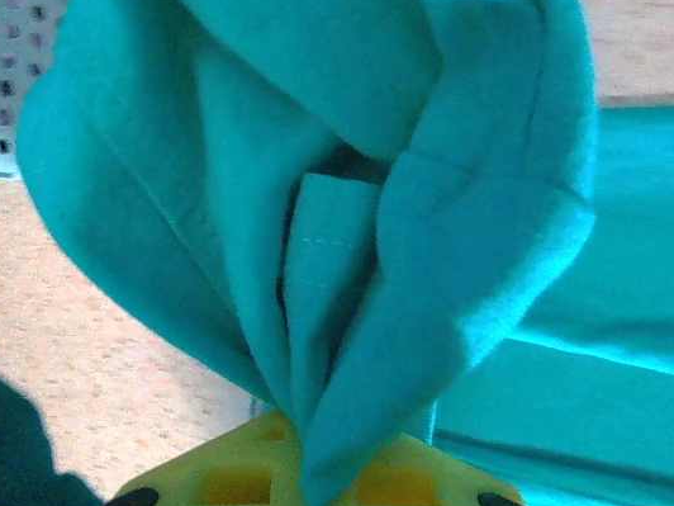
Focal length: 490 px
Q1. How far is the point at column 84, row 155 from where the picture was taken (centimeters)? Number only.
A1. 9.1

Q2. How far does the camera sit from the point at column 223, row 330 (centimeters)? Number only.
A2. 9.0

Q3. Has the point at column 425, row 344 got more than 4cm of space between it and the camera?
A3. Yes.

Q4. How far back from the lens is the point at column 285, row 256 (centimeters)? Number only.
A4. 8.1

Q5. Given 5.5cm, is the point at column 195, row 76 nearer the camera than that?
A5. No.

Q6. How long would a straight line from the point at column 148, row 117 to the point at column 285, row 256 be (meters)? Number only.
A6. 0.038

